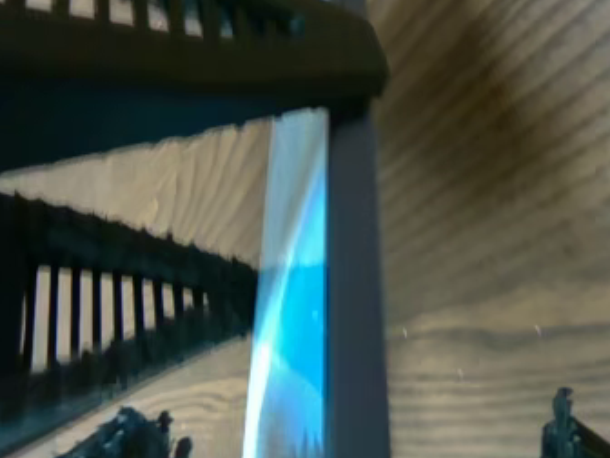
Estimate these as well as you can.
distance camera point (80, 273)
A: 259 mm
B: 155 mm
B: 155 mm

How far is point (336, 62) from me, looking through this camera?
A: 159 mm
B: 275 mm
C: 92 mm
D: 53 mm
C: 92 mm

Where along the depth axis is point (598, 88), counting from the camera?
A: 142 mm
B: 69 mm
A: 142 mm

